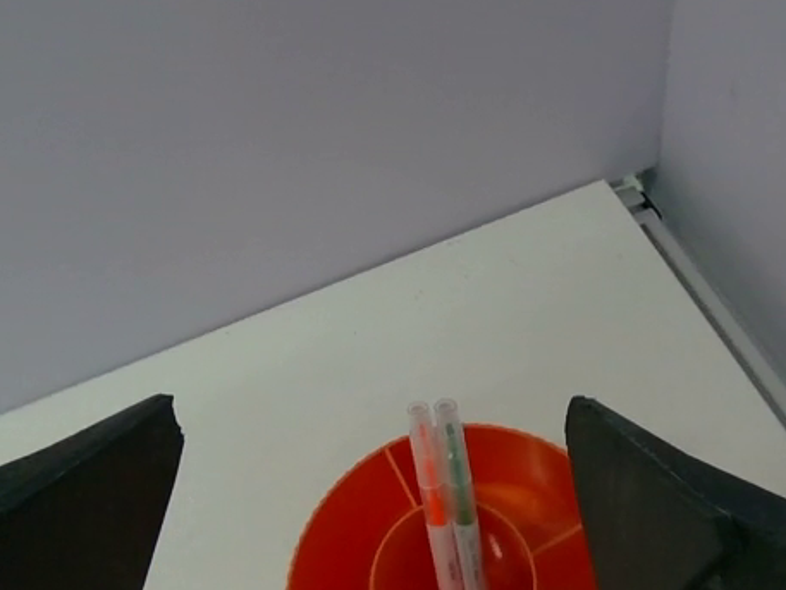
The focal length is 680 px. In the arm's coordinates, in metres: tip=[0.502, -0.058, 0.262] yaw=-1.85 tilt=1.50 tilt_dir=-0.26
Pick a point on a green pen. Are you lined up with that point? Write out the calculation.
Green pen: at (448, 425)
Spot straight below the gripper: (471, 580)
Error right in the picture ~ 0.003 m
Error up in the picture ~ 0.037 m
Picture right, in the arm's axes = (cos(yaw), sin(yaw)) = (cos(-1.85), sin(-1.85)) = (-0.276, -0.961)
Picture up, in the arm's axes = (-sin(yaw), cos(yaw)) = (0.961, -0.276)
Move = error right * picture right + error up * picture up = 0.003 * (-0.276, -0.961) + 0.037 * (0.961, -0.276) = (0.035, -0.013) m
New position = tip + move = (0.502, -0.058) + (0.035, -0.013) = (0.537, -0.071) m
Length of the move = sqrt(0.035**2 + (-0.013)**2) = 0.037 m
Lined up (within 0.02 m)? 0.037 >= 0.02, so no
